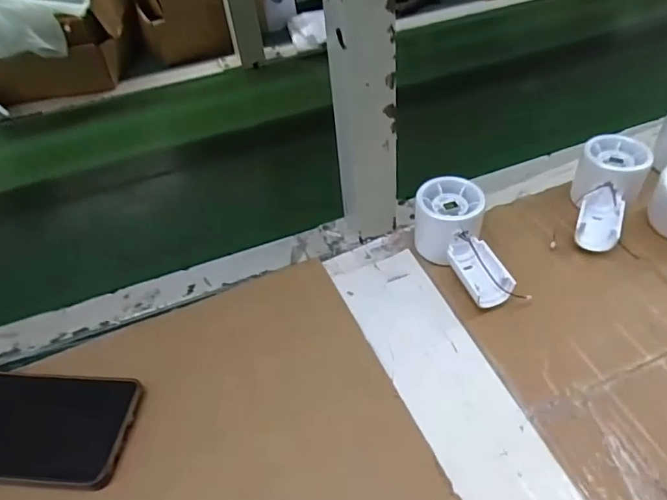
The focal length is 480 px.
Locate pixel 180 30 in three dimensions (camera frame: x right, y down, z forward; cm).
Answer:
(-23.7, -34.2, 76.1)

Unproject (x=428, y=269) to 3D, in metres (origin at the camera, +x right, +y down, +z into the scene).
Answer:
(0.086, 0.017, 0.433)

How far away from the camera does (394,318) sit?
40.3cm

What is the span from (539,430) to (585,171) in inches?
9.95

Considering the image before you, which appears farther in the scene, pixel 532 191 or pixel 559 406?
pixel 532 191

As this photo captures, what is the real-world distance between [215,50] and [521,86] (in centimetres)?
47.7

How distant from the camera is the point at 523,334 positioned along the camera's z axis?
1.243ft

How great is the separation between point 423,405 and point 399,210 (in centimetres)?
21.4

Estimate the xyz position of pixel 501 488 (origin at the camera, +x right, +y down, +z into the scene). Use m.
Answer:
(0.107, 0.151, 0.305)

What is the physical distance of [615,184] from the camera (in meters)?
0.430

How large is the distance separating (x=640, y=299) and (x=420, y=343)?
0.188m

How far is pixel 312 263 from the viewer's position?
0.459 metres

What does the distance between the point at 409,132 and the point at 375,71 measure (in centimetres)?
33.4

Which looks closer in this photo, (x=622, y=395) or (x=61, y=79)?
(x=622, y=395)

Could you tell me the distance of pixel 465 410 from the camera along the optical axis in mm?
342

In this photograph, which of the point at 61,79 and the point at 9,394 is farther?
the point at 61,79

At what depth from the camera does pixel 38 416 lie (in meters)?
0.481

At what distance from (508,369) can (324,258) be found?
0.191 m

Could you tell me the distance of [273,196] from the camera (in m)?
1.041

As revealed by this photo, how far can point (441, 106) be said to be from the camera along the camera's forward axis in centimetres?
68.0

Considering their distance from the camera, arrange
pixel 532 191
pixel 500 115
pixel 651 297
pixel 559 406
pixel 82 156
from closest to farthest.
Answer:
1. pixel 559 406
2. pixel 651 297
3. pixel 532 191
4. pixel 500 115
5. pixel 82 156

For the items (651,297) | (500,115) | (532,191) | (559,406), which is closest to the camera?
(559,406)

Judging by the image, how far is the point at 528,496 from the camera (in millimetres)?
300
